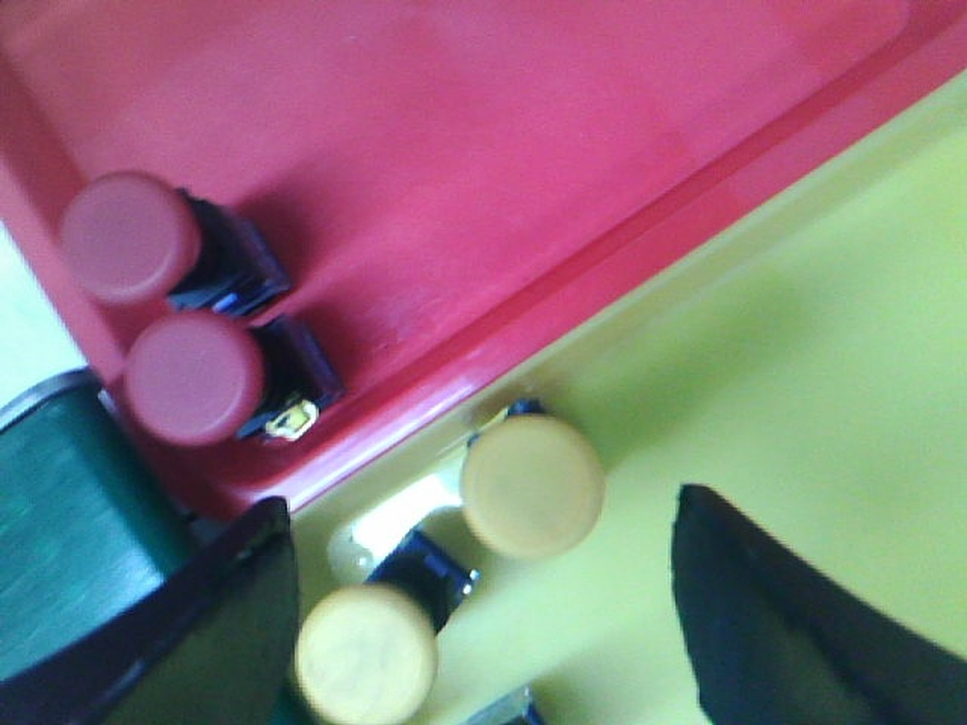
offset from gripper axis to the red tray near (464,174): left by 0.010 metres, then up by 0.034 metres
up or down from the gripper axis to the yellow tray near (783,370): down
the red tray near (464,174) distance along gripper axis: 0.180 metres
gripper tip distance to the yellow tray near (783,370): 0.179 metres
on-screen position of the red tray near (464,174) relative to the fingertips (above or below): above
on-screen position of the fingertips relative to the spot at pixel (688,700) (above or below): above
